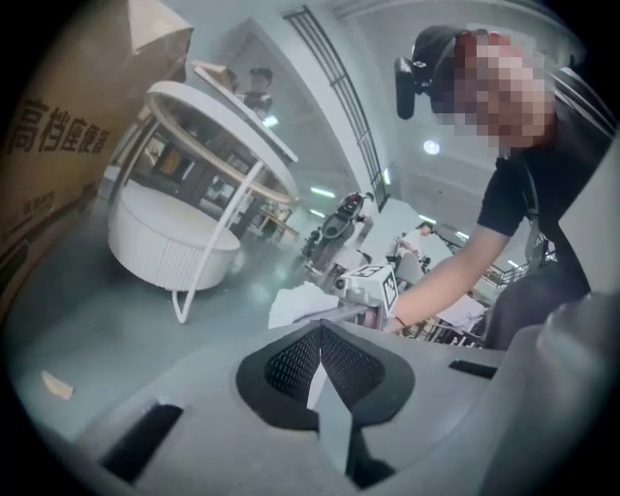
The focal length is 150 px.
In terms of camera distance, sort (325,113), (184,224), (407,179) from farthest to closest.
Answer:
1. (407,179)
2. (325,113)
3. (184,224)

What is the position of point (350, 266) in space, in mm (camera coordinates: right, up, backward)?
(597, -311, -2371)

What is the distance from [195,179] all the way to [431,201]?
7.629m

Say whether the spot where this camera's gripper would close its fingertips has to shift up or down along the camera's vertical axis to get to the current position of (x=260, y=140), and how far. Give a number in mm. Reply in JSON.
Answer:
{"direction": "up", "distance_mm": 247}

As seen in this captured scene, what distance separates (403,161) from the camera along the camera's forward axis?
4432mm

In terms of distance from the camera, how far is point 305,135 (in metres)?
3.054

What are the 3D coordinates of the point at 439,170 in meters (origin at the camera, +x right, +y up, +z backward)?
(4.450, 2.750, -3.910)

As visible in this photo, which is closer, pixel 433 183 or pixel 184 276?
pixel 184 276

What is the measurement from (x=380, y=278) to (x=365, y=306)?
4.6 centimetres

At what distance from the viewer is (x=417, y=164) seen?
4.256m

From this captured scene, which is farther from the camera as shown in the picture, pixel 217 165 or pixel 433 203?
pixel 433 203

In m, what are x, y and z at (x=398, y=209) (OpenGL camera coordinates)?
(3.046, 1.387, -4.779)

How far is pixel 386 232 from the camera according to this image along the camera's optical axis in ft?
15.428

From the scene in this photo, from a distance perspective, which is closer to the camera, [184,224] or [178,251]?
[178,251]

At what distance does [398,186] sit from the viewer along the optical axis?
5.534m

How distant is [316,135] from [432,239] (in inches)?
176.60

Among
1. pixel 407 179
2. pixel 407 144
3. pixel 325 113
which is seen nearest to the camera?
pixel 325 113

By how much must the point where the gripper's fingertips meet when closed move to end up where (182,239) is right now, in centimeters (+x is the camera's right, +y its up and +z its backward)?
(-30.9, 7.3, -16.0)

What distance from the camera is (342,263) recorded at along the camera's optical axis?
2421 mm

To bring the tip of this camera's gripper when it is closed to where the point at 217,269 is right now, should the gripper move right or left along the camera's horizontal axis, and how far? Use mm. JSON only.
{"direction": "left", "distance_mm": 304}

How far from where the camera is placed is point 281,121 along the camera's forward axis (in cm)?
291.1

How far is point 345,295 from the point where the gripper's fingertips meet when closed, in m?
0.120

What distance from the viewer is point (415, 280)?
1.132 m

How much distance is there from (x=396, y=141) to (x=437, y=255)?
392.9 cm

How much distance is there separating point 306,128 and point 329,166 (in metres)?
1.295

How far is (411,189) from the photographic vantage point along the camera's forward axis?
5.388 metres

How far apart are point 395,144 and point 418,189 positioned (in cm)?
226.6
